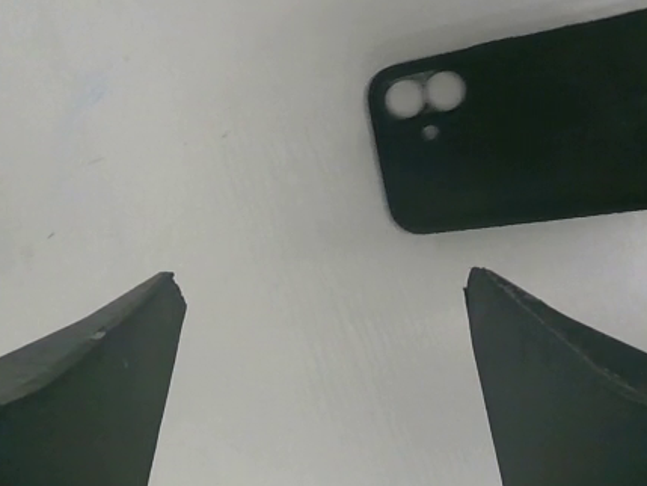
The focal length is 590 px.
Camera distance of the spot at pixel (x=112, y=219)?
33.3 cm
Quick one: depth of the empty black case located at (x=576, y=115)?
22.8 cm
Distance of the empty black case located at (x=576, y=115) relative to the spot at pixel (x=397, y=162)?
7.6 cm
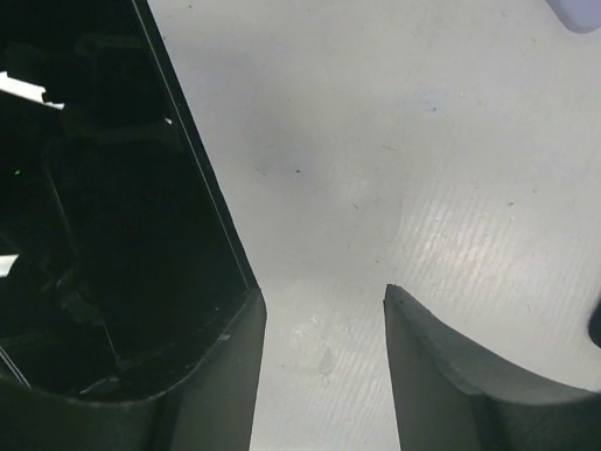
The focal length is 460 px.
Camera distance of the spot at pixel (x=547, y=346)?
28.4 cm
Quick one: depth of the spot at pixel (x=563, y=118)?
27.4 cm
Distance of the spot at pixel (x=563, y=118) relative to the spot at pixel (x=242, y=14)?
21.4 cm
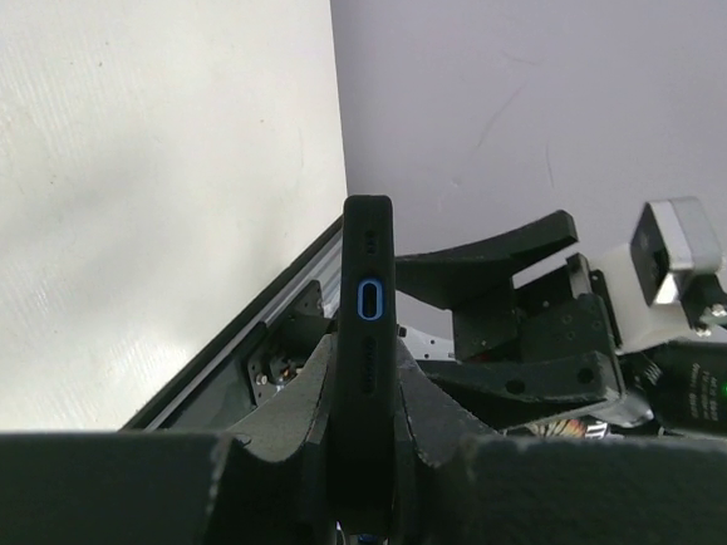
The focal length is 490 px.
Camera distance of the spot at pixel (x=196, y=255)?
46.2 cm
Quick one: depth of the phone located at (x=367, y=266)?
10.9 cm
Distance of the spot at pixel (x=298, y=0) relative to the phone located at (x=367, y=266)?
58.8 cm
